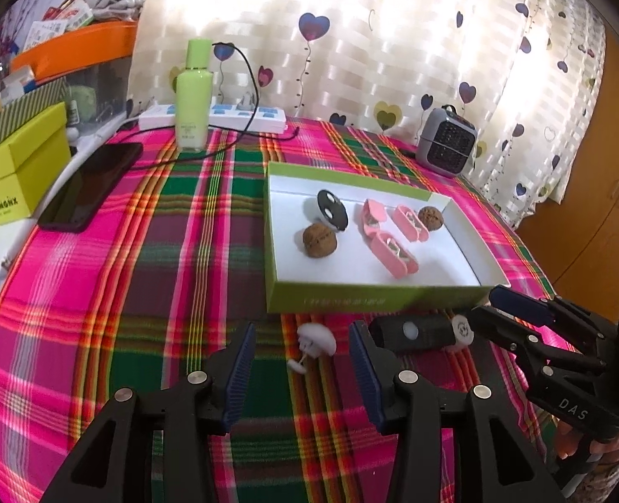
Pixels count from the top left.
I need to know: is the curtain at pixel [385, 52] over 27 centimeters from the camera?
yes
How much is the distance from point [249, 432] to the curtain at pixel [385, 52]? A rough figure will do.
Measured point to point, point [249, 432] and the curtain at pixel [385, 52] are 68 centimeters apart.
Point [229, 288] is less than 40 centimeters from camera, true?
yes
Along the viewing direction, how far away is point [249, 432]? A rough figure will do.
The camera sees point [249, 432] at a depth of 11 centimeters.
